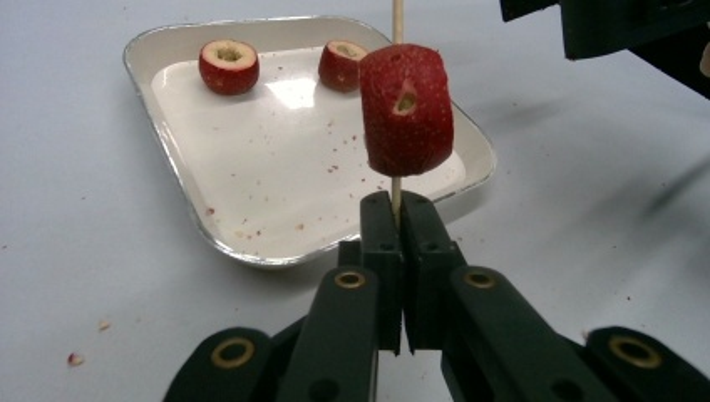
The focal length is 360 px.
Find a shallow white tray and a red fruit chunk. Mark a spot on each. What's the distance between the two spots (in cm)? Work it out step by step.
Shallow white tray: pixel (265, 146), depth ≈ 17.3 cm
Red fruit chunk: pixel (407, 114), depth ≈ 7.3 cm
Difference in the image plane ≈ 5.4 cm
Depth difference = 17.3 − 7.3 = 10.0 cm
Straight-line distance = √(difference in the image plane² + depth difference²) = √(5.4² + 10.0²) = 11.4 cm
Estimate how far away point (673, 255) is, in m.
0.202
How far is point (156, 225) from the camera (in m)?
0.139
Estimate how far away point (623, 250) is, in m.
0.195
